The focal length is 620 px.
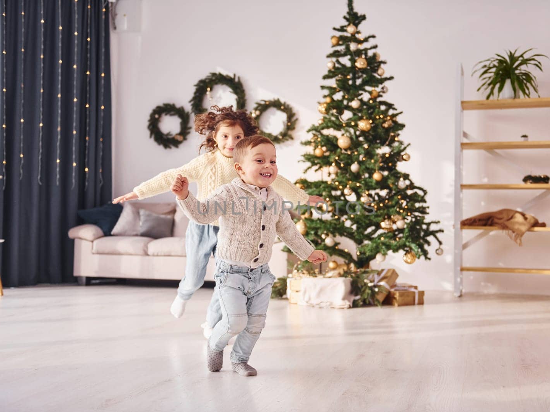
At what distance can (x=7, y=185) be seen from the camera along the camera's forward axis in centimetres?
523

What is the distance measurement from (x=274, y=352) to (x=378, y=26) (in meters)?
3.80

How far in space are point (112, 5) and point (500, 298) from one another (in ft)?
15.4

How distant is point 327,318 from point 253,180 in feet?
5.70

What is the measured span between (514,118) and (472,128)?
1.15 feet

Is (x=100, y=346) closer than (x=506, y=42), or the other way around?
(x=100, y=346)

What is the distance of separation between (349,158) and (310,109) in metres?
1.56

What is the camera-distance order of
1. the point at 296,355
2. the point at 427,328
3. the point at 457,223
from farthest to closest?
the point at 457,223 → the point at 427,328 → the point at 296,355

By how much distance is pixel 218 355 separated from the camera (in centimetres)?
240

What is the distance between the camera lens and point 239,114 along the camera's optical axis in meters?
2.85

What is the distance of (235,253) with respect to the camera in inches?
89.6

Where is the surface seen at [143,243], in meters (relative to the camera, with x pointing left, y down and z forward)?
(1.15, 0.32, 5.42)

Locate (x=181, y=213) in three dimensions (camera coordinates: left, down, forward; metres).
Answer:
(0.87, 0.07, 5.72)

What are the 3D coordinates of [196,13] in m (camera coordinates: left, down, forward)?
(0.79, -1.93, 6.21)

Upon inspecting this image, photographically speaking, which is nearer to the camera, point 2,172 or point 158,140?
point 2,172

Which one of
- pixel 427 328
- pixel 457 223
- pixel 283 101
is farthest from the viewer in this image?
pixel 283 101

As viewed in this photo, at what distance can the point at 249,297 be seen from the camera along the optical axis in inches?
91.1

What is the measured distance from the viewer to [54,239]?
5.57 metres

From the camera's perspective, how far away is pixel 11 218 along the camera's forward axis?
5.22 m

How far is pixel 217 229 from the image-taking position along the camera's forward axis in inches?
119

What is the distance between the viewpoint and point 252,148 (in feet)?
7.42

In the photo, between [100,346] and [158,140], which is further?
[158,140]

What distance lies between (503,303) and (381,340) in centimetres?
185
